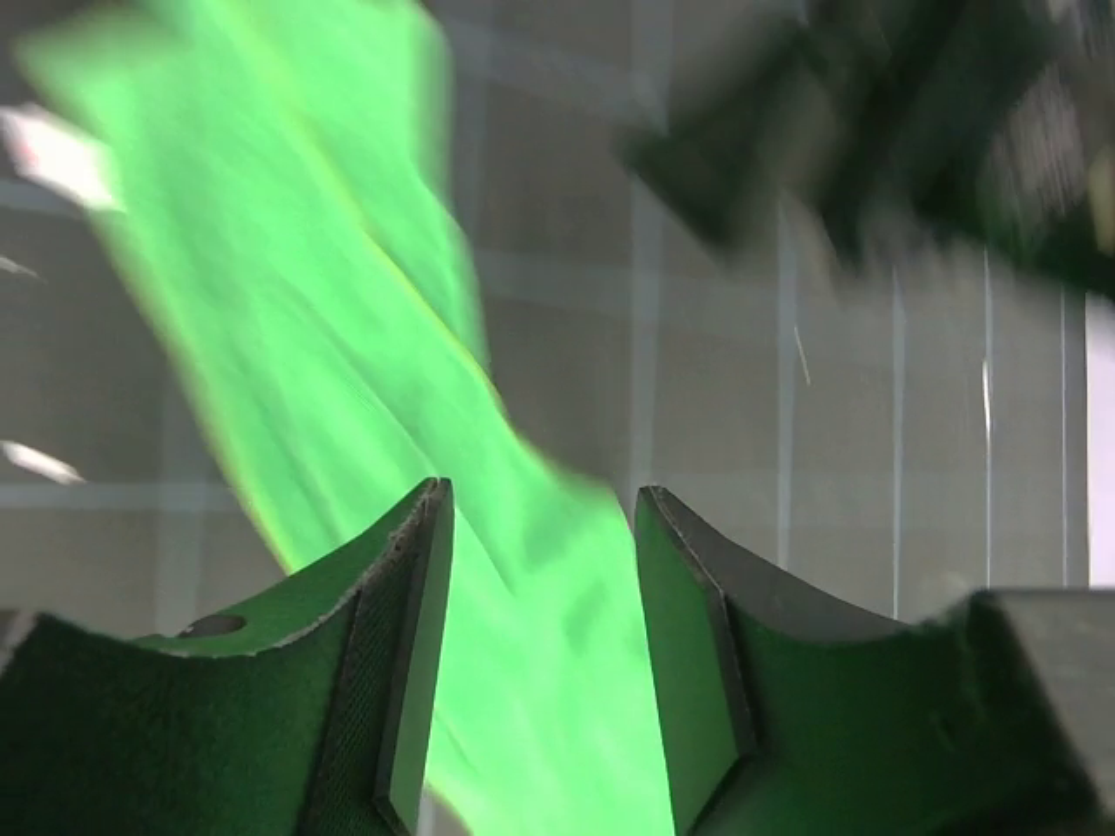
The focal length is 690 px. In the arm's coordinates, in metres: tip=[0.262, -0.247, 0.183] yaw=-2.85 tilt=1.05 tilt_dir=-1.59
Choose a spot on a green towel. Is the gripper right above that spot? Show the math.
Green towel: pixel (284, 239)
Where the gripper would land: (367, 497)
Offset right in the image ≈ -0.038 m
Offset up in the image ≈ 0.106 m
Image right, in the arm's axes = (cos(yaw), sin(yaw)) = (cos(-2.85), sin(-2.85)) = (-0.958, -0.287)
Image up, in the arm's axes = (-sin(yaw), cos(yaw)) = (0.287, -0.958)
Move = offset right * image right + offset up * image up = -0.038 * (-0.958, -0.287) + 0.106 * (0.287, -0.958) = (0.067, -0.091) m
Target = tip + move = (0.262, -0.247) + (0.067, -0.091) = (0.329, -0.338) m
Length of the move = sqrt(0.067^2 + (-0.091)^2) = 0.113 m
Lined up (within 0.02 m)? 0.113 >= 0.02, so no
